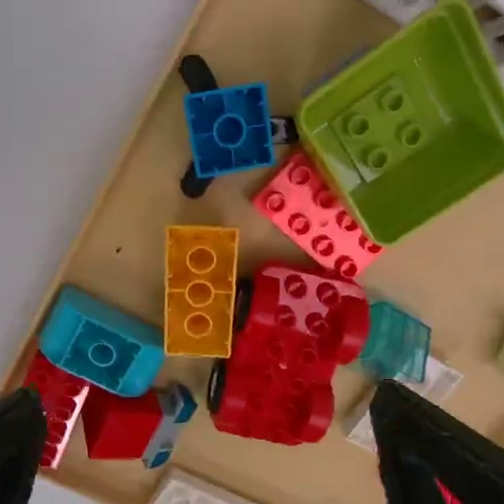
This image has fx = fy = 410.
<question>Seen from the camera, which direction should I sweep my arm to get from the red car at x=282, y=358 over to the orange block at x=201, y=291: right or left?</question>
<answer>left</answer>
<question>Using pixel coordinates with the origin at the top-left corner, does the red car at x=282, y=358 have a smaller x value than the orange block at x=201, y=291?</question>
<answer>no</answer>
